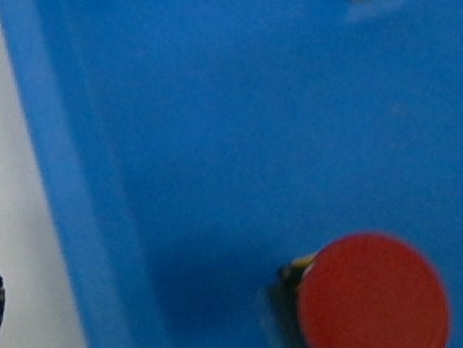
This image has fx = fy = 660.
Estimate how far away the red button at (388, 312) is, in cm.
17.4
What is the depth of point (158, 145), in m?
0.26
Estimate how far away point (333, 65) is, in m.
0.28
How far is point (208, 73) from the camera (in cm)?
27.0
